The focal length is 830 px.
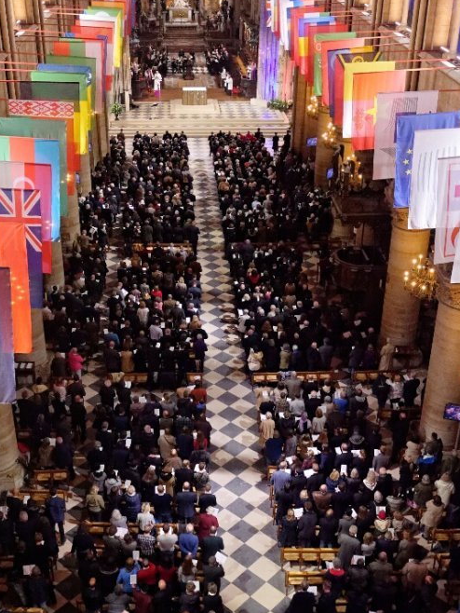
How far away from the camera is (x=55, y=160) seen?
42.4ft

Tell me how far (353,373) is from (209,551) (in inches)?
244

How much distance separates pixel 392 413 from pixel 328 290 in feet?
18.5

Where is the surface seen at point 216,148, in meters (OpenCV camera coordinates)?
(-0.56, -6.44, 33.53)

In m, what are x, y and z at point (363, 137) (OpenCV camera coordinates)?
(2.81, -3.56, 17.43)

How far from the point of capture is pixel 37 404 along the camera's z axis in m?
16.3

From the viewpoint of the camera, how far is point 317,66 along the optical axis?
69.2ft

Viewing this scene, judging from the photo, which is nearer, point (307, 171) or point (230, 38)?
point (307, 171)

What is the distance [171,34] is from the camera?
6097cm

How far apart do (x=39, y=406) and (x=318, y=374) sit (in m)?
6.04

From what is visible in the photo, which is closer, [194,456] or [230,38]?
[194,456]

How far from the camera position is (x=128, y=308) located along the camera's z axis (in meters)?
19.4

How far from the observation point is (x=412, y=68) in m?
18.6

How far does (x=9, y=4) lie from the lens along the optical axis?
61.4 ft

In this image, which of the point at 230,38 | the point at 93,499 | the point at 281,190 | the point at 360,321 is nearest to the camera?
the point at 93,499

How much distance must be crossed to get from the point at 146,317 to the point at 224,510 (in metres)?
5.72

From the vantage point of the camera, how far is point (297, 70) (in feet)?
110

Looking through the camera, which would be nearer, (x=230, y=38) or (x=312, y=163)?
(x=312, y=163)

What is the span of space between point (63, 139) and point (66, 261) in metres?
8.12

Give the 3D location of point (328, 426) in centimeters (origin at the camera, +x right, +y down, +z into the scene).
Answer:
(189, 230, 1600)

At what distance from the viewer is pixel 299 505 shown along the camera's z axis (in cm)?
1422

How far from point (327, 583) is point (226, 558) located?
2286 mm

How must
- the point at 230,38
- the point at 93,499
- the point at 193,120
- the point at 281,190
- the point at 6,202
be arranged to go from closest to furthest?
the point at 6,202 → the point at 93,499 → the point at 281,190 → the point at 193,120 → the point at 230,38
